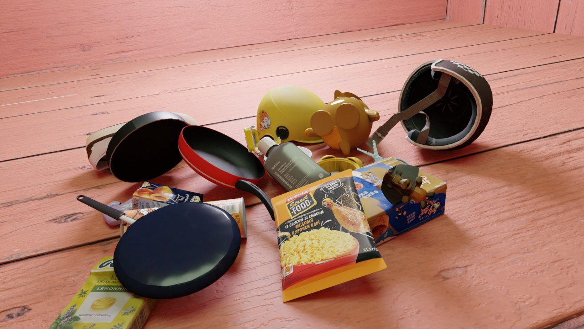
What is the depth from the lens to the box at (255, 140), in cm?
105.5
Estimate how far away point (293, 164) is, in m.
0.850
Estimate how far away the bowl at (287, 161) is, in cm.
96.7
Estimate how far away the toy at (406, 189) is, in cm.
70.6
